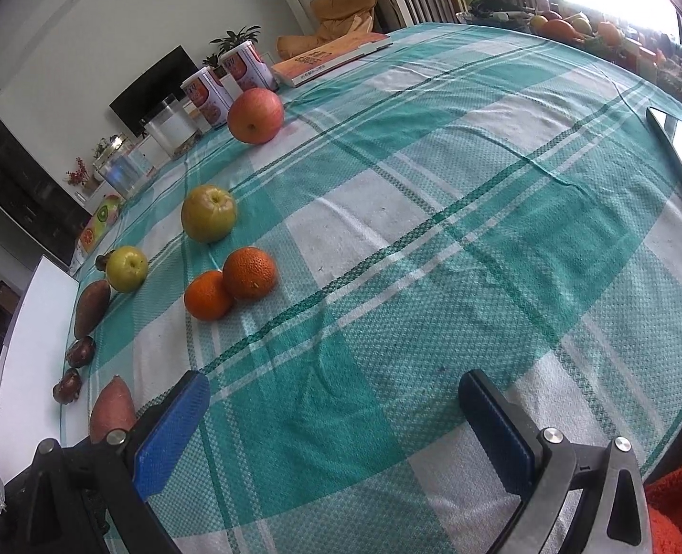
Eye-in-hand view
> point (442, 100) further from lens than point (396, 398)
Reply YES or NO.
YES
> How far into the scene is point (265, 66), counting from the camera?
I'd say 423 millimeters.
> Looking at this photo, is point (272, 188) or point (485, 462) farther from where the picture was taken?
Point (272, 188).
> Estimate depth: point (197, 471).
The camera is 122 millimeters from point (197, 471).
